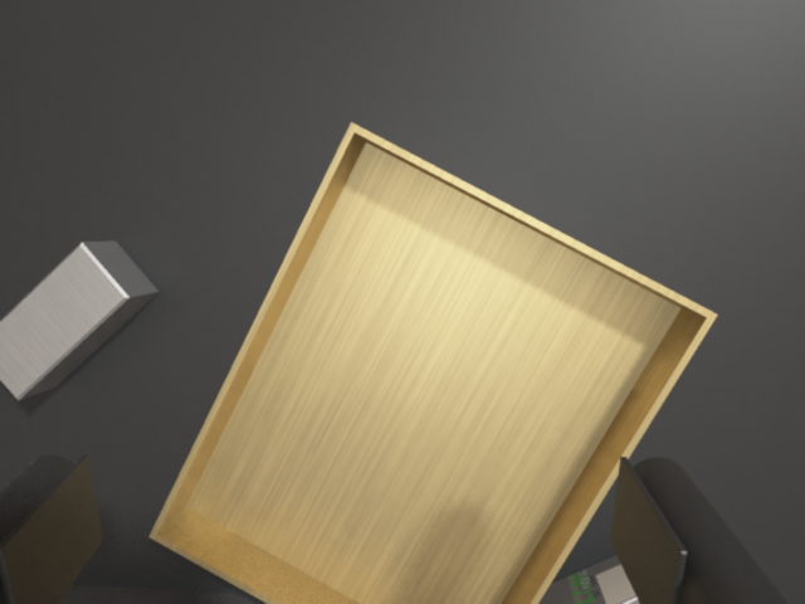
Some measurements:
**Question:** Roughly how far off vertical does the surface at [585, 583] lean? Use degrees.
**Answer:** 0

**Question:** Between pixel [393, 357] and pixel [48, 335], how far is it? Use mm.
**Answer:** 109

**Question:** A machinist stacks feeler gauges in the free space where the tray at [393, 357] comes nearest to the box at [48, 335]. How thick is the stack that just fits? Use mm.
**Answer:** 39

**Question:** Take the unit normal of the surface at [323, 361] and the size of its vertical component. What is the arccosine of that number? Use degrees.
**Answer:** 0

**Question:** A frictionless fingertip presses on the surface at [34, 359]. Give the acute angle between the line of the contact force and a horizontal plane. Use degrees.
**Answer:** 90

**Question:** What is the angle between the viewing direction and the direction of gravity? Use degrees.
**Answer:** 9

